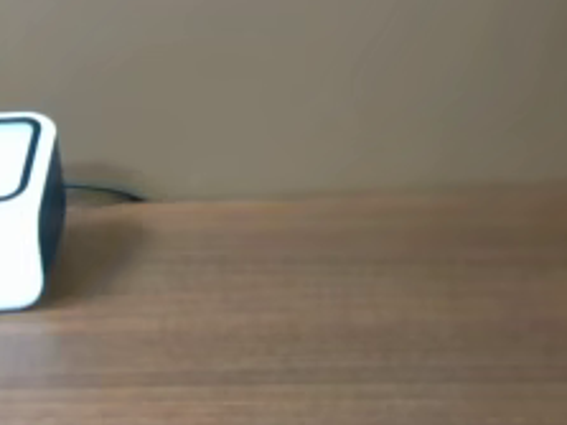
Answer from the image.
What's the camera depth reading for the spot at pixel x=558, y=77?
=> 60.3 cm
please estimate depth for the spot at pixel x=138, y=123
=> 61.7 cm
Q: distance between the spot at pixel x=359, y=281 and the spot at pixel x=128, y=362?
=> 15.3 cm
Find the depth of the spot at pixel x=405, y=153.
=> 62.9 cm
Next, the distance between the spot at pixel x=430, y=164 and the spot at pixel x=558, y=97.
=> 10.5 cm
distance from camera to the spot at pixel x=558, y=97?
=> 61.0 cm
the spot at pixel x=359, y=281 vs the spot at pixel x=430, y=164, which is further away
=> the spot at pixel x=430, y=164
